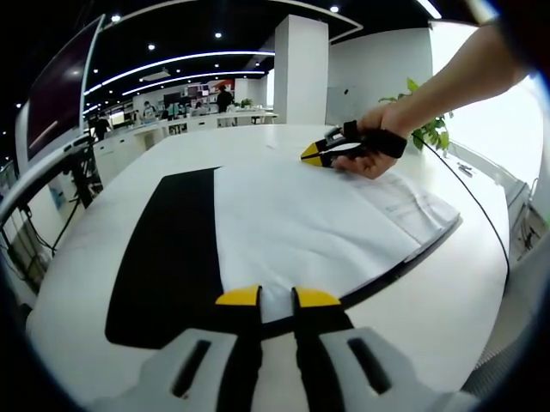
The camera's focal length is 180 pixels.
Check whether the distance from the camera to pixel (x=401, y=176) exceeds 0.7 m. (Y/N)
N
